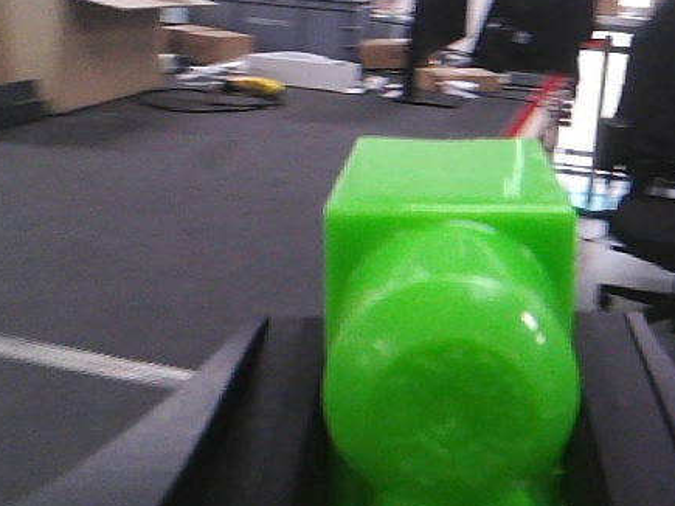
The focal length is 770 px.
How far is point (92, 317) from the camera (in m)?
0.76
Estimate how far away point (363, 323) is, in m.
0.09
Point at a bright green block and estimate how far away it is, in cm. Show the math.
Position in the image: (452, 388)
Opposite edges: (328, 345), (570, 345)
Size in pixels = 570 - 328 = 242 px
Actual size ≈ 2.8 cm
Depth = focal length · actual size / size in pixels = 770 · 2.8 / 242 = 8.9 cm
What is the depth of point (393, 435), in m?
0.09
